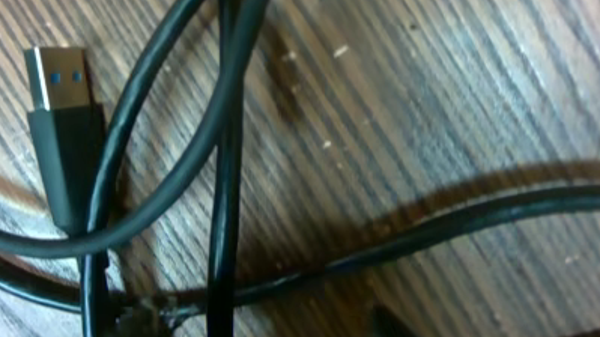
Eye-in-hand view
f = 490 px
What distance is the USB plug from the camera at in millimeters?
Answer: around 103 millimetres
left or right of the gripper, the USB plug?
Answer: left
What vertical jog, in the tool frame, puts the fingertips in line with the USB plug in millimeters?
Answer: up: 32 millimetres
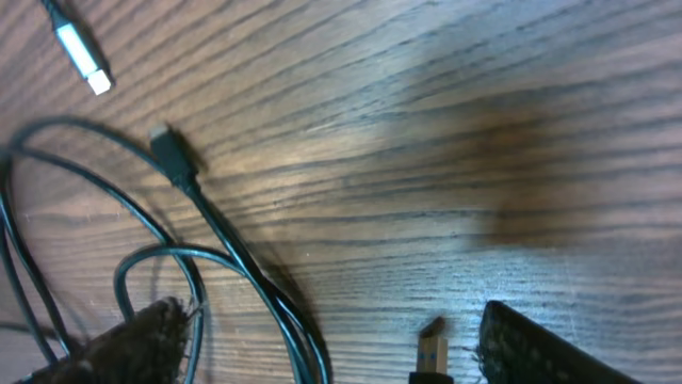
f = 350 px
What distance is the USB plug seen at x=428, y=350 from the camera at in millimeters?
Answer: around 127 millimetres
left or right of the gripper, the USB plug seen at x=428, y=350?
Answer: right
What vertical jog, in the tool frame, puts the fingertips in line with the USB plug seen at x=428, y=350 in millimeters?
Answer: down: 36 millimetres
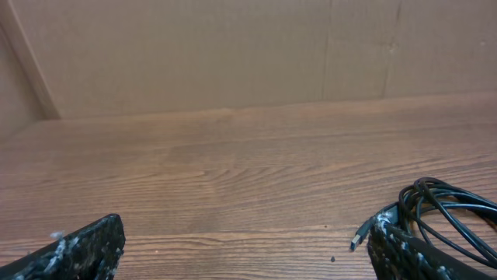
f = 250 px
What distance is the coil seen at x=415, y=198 from the camera at in millimeters?
Answer: around 293 millimetres
left or right of the gripper, the coil seen at x=415, y=198?
Answer: right
